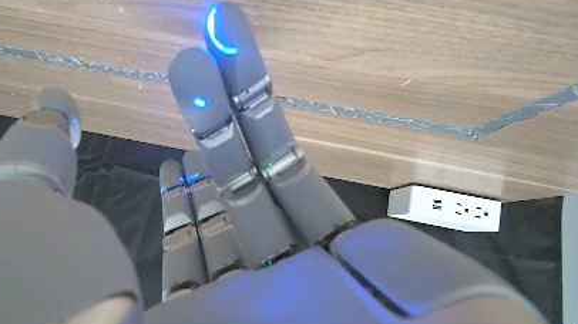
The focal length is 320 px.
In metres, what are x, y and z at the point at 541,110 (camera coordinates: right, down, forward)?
(0.178, -0.032, 0.283)

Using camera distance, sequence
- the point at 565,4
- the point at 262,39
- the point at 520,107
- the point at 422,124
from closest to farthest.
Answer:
the point at 565,4 → the point at 262,39 → the point at 520,107 → the point at 422,124

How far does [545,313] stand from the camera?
549 millimetres

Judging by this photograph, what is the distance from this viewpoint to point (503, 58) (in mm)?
229

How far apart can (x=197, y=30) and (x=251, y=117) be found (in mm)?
138

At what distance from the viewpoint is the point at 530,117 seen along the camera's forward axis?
295 mm

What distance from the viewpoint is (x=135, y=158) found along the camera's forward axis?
518 millimetres

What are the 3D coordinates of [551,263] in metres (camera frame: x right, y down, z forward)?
(0.383, 0.146, 0.562)

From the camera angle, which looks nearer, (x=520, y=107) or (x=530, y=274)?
(x=520, y=107)

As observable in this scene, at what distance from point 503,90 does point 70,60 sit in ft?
1.158

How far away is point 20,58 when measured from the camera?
283 mm

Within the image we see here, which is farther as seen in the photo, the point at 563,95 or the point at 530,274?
the point at 530,274

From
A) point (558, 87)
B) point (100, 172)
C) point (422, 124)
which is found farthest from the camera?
point (100, 172)

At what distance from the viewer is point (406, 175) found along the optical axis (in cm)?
49.1

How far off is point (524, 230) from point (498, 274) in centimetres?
7.3

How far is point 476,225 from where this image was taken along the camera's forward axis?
55.0cm

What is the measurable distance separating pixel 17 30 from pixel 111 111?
0.532 feet

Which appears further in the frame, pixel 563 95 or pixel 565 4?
pixel 563 95

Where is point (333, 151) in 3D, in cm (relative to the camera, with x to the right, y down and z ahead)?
(5.3, -1.1, 43.4)

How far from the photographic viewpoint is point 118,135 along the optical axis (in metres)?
0.505

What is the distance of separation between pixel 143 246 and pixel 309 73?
1.278 ft

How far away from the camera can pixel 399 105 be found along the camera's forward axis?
0.982 feet

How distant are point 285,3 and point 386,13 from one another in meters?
0.055
